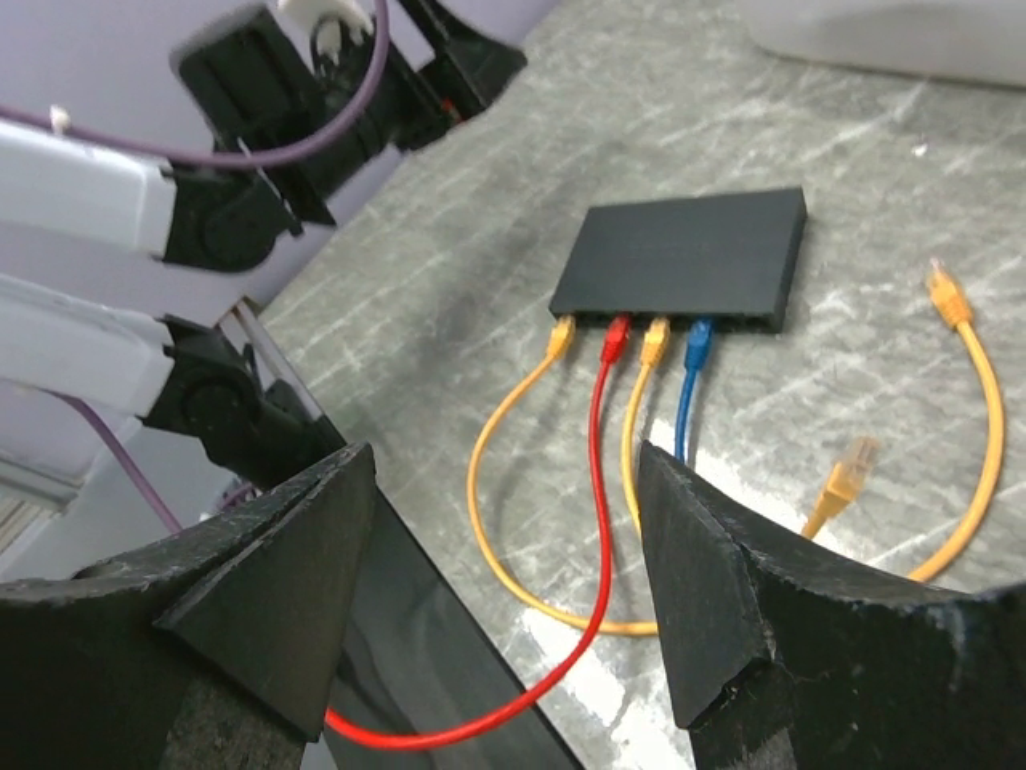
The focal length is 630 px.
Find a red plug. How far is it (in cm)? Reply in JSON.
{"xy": [618, 332], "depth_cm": 42.4}
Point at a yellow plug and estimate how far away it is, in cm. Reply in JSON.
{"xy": [561, 337], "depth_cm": 44.8}
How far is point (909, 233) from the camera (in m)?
0.379
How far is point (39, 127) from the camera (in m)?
0.350
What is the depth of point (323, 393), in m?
0.584
